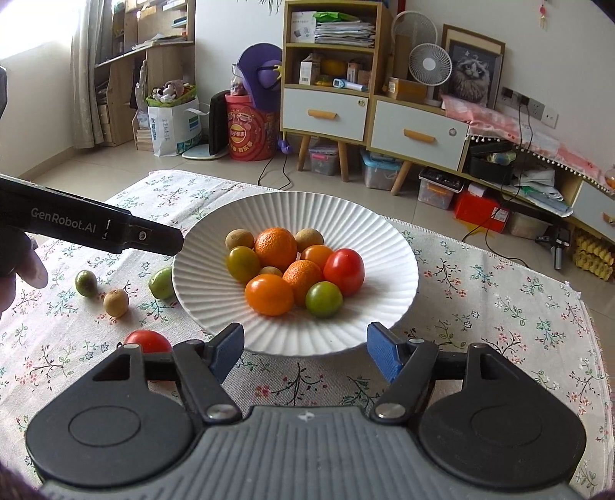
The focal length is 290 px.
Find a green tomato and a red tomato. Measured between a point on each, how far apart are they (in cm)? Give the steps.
Green tomato: pixel (242, 261), depth ≈ 23.2 cm
Red tomato: pixel (344, 269), depth ≈ 21.9 cm
Gap across the image ≈ 8.2 cm
Depth gap = 23.2 - 21.9 = 1.3 cm
Straight-line distance = √(gap across the image² + depth gap²) = √(8.2² + 1.3²) = 8.3 cm
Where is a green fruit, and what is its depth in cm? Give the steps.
Pixel: (323, 299)
Edges: (310, 312), (336, 286)
Size in pixels = √((336 - 310)² + (312 - 286)²) = 37 px
Physical size ≈ 2.7 cm
Depth = focal length × physical size / size in pixels = 290 × 2.7 / 37 = 21.2 cm
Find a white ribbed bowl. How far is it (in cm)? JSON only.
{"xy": [210, 295], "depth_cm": 21.2}
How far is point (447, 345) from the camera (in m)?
0.220
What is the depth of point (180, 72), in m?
1.375
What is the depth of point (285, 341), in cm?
18.0
